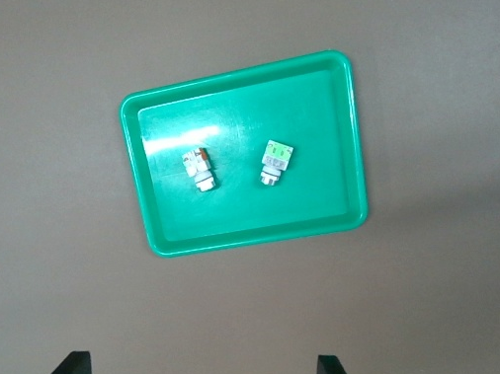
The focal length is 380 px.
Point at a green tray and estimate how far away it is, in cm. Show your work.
Location: (296, 101)
Edge pixels: (134, 174), (358, 136)
Size in the image = √((358 − 134)² + (174 − 136)²) = 227 px
True size ≈ 33.5 cm
Depth = focal length × true size / size in the image = 380 × 33.5 / 227 = 56.1 cm
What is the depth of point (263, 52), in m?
0.55
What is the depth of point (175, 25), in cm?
55.4
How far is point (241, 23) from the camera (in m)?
0.55
